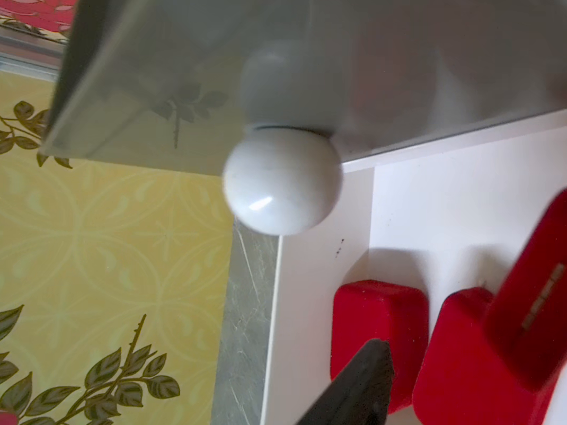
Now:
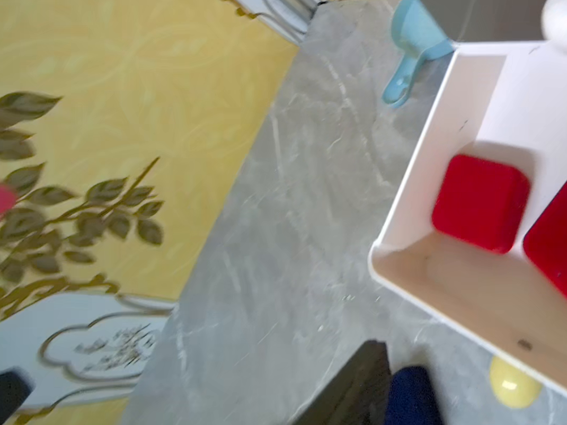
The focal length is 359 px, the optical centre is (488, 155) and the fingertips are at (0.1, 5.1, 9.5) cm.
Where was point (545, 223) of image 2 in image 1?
[428, 376]
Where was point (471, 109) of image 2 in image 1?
[343, 228]
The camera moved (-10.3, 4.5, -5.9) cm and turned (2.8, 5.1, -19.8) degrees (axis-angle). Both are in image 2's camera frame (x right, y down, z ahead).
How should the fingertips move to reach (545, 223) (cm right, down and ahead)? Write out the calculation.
Same point in image 1: (428, 376)
Lens distortion: small
Without the rotation = (428, 376) rotated by (-2.8, -5.1, 19.8) degrees = (313, 366)
Disparity in x = 313 - 545 = -232 px
Pixels from centre = 313 - 488 = -175 px
Depth = (focal length · move right - pixels from centre · move ahead) / disparity = (359 · (-10.3) - (-175) · (-5.9)) / (-232) = (-3697.7 - 1032.5) / (-232) = -4730.2 / (-232) = 20.4 cm
Right of the camera ≈ 3.3 cm
Down from the camera ≈ 3.6 cm
From the fingertips = (right, down, depth) - fingertips = (3.3, 3.6, 20.4) - (0.1, 5.1, 9.5) = (3.2, -1.5, 10.9) cm
Between the fingers? no
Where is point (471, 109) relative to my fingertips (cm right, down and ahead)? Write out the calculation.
Same point in image 1: (343, 228)
Lens distortion: small
Without the rotation = (343, 228) rotated by (-2.8, -5.1, 19.8) degrees = (283, 188)
Disparity in x = 283 - 471 = -188 px
Pixels from centre = 283 - 488 = -205 px
Depth = (focal length · move right - pixels from centre · move ahead) / disparity = (359 · (-10.3) - (-205) · (-5.9)) / (-188) = (-3697.7 - 1209.5) / (-188) = -4907.2 / (-188) = 26.1 cm
Right of the camera ≈ -1.2 cm
Down from the camera ≈ -3.1 cm
From the fingertips = (right, down, depth) - fingertips = (-1.2, -3.1, 26.1) - (0.1, 5.1, 9.5) = (-1.3, -8.2, 16.6) cm
Between the fingers? no
